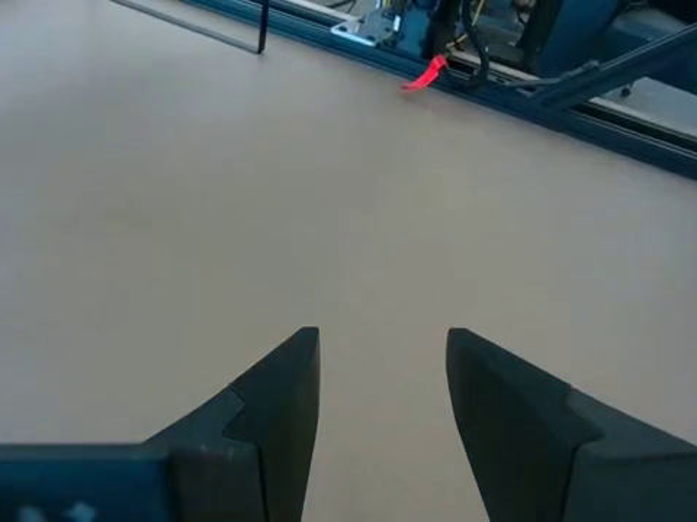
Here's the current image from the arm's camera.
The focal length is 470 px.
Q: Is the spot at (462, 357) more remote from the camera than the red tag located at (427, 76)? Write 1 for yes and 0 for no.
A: 0
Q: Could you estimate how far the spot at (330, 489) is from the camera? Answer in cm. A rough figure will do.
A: ~15cm
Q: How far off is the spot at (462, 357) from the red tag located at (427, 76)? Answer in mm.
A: ~370mm
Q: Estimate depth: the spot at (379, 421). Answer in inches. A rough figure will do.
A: ~7in
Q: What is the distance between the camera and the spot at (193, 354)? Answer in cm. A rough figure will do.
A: ~18cm
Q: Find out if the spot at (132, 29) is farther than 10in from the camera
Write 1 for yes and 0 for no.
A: 1
